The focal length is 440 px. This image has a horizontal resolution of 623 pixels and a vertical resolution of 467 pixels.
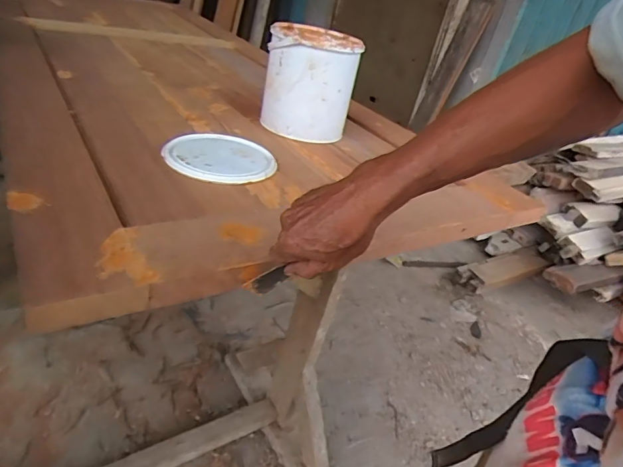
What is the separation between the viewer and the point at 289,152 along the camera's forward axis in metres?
0.81

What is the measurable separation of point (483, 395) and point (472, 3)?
1.61 m

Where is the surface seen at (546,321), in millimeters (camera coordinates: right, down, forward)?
(971, 364, 1827)

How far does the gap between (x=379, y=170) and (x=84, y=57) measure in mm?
1003

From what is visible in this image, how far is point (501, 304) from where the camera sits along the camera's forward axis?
6.373 feet

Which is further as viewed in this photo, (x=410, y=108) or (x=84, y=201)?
(x=410, y=108)

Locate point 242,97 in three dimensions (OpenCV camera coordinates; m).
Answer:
(-0.166, -0.328, 1.066)

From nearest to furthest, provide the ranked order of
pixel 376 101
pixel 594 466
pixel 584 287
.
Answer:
pixel 594 466 → pixel 584 287 → pixel 376 101

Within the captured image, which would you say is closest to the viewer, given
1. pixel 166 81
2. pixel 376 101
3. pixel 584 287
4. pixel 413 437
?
pixel 166 81

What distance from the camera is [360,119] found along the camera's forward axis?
1.07m

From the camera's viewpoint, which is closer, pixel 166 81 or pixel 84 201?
pixel 84 201

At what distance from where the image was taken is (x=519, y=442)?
336 millimetres

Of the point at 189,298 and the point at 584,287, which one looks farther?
the point at 584,287

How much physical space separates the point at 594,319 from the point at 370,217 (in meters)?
1.95

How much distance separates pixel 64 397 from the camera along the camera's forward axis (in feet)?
3.91

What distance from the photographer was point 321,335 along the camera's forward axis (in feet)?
3.38

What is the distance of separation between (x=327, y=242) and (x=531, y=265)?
6.499 feet

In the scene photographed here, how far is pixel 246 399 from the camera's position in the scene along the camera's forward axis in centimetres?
130.0

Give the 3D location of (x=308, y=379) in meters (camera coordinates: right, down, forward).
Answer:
(-0.007, 0.360, 1.092)

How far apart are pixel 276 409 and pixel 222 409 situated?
174 millimetres

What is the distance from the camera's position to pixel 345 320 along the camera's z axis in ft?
5.66

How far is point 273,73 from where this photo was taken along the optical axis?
833mm

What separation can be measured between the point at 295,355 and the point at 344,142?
1.746 feet
